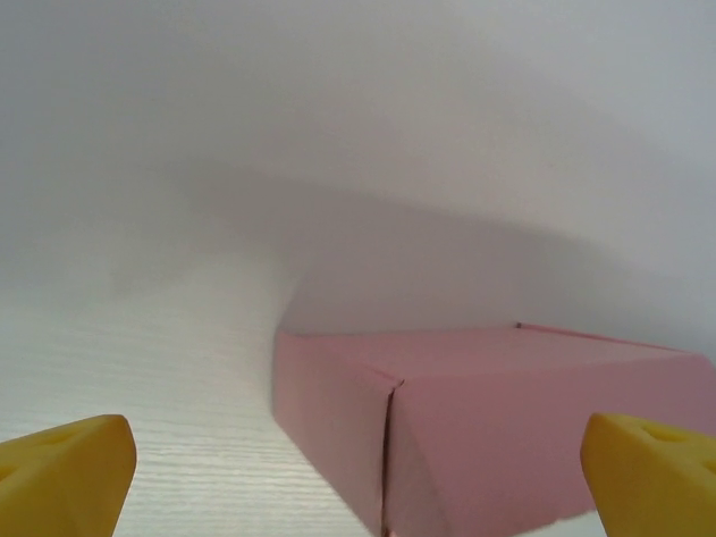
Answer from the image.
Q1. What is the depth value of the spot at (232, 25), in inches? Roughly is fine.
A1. 7

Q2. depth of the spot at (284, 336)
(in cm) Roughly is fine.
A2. 20

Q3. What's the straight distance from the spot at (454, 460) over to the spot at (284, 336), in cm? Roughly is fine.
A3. 10

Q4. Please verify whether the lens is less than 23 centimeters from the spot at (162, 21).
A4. Yes

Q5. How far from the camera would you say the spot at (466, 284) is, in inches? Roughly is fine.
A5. 10

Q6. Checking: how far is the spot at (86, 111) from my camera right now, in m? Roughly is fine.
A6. 0.17

